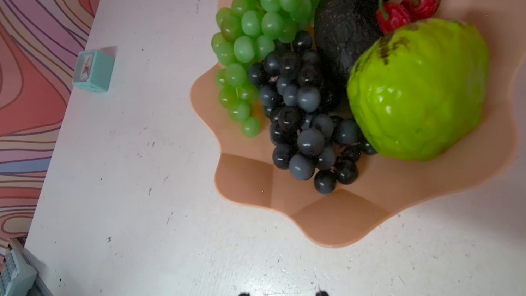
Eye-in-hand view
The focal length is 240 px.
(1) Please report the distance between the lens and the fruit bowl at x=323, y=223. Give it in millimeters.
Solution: 165 millimeters
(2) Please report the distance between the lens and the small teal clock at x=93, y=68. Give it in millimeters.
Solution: 403 millimeters
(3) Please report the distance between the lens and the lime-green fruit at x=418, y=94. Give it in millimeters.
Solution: 116 millimeters
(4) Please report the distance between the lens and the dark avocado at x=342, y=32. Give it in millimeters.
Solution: 177 millimeters
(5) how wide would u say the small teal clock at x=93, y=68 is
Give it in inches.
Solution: 2.6 inches
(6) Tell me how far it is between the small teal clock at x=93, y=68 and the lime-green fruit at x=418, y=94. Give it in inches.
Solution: 19.6 inches
